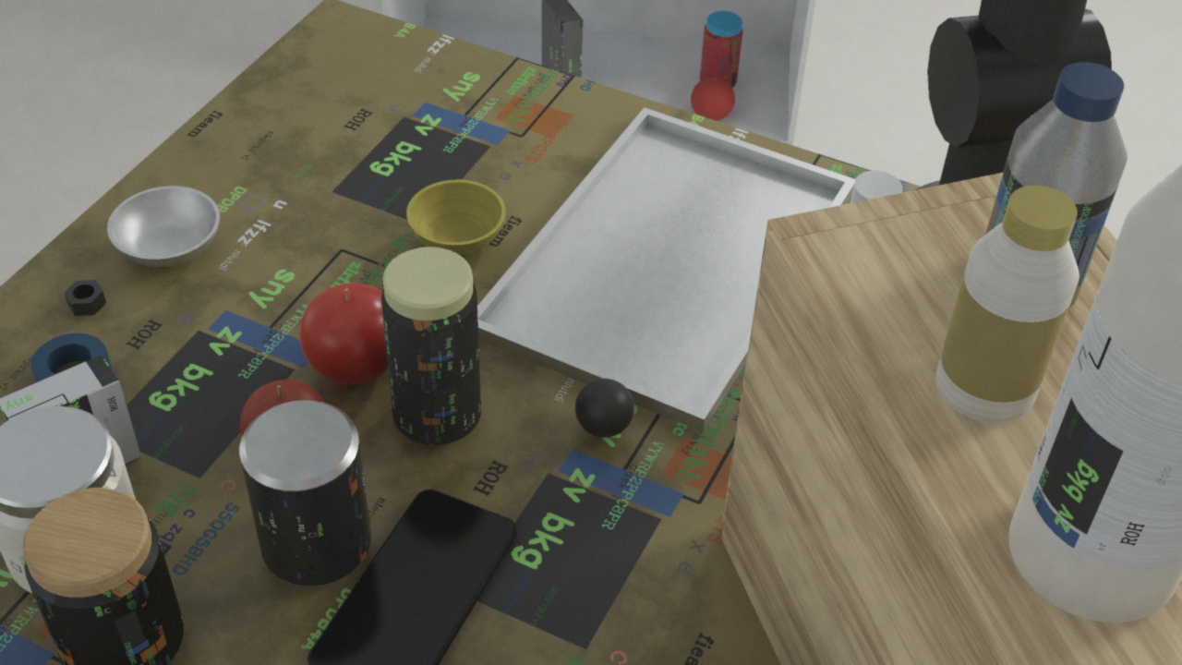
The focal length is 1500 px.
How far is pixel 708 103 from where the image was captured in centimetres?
266.2

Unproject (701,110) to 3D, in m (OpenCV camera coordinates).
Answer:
(0.197, -0.397, 2.675)

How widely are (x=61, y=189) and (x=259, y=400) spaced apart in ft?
5.516

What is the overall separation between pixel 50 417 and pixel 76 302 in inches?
8.46

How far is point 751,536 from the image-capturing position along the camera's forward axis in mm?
965

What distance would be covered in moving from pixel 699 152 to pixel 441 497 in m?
0.438

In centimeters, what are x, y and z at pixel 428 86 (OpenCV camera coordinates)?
(-15.0, -22.7, 137.9)

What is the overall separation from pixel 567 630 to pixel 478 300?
0.313 m

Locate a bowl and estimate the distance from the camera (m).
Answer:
[456, 215], 1.247 m

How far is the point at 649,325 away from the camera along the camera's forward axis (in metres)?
1.167

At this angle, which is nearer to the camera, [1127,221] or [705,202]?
[1127,221]

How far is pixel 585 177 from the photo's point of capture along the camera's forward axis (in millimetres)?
1272

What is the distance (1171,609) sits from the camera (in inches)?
25.99

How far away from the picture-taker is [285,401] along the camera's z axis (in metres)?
1.030

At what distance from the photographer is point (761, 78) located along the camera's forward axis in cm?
280.6

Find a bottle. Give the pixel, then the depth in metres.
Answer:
(1010,308), 0.680 metres

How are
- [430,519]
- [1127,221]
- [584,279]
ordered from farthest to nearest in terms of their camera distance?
1. [584,279]
2. [430,519]
3. [1127,221]

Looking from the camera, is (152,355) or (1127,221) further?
(152,355)

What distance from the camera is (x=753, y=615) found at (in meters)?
0.986
